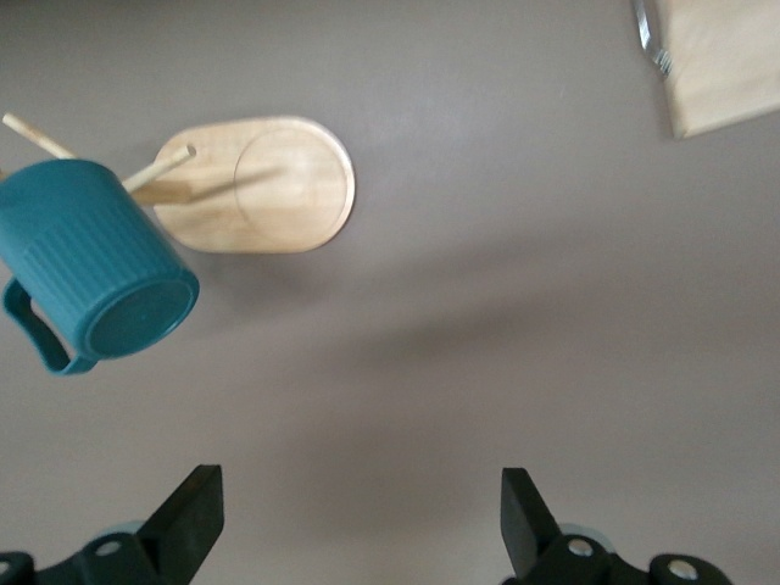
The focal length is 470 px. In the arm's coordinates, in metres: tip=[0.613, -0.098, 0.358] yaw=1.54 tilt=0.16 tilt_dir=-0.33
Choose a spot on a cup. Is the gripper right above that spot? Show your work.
Cup: at (82, 250)
Where the gripper would land: (400, 274)
Error right in the image ≈ -0.165 m
Error up in the image ≈ 0.066 m
Image right, in the arm's axes = (cos(yaw), sin(yaw)) = (cos(1.54), sin(1.54)) = (0.031, 1.000)
Image up, in the arm's axes = (-sin(yaw), cos(yaw)) = (-1.000, 0.031)
Move = error right * image right + error up * image up = -0.165 * (0.031, 1.000) + 0.066 * (-1.000, 0.031) = (-0.071, -0.163) m
Goal = tip + move = (0.613, -0.098) + (-0.071, -0.163) = (0.542, -0.261) m
Length of the move = sqrt((-0.071)^2 + (-0.163)^2) = 0.178 m
Lined up (within 0.02 m)? 0.178 >= 0.02, so no
